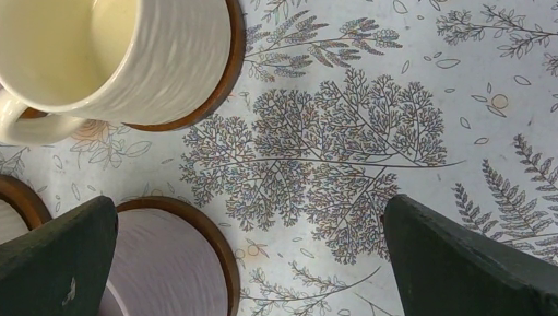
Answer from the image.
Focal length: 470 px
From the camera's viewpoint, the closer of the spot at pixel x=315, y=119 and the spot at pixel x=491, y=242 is the spot at pixel x=491, y=242.
